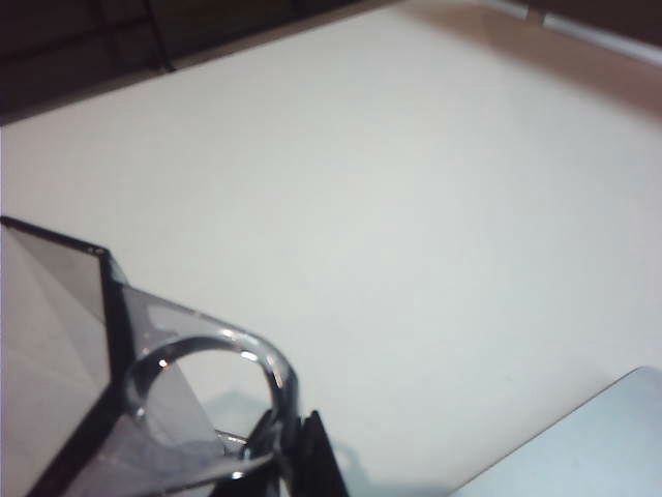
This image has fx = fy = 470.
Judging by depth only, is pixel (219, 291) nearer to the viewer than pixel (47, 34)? yes
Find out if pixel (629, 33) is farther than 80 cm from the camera no
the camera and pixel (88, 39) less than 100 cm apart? no
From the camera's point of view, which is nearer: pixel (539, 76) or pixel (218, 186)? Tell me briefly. Pixel (218, 186), I think.
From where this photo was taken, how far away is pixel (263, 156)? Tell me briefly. Around 47.4 cm.
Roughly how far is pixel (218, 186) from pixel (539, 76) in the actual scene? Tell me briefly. That's roughly 37.5 cm.
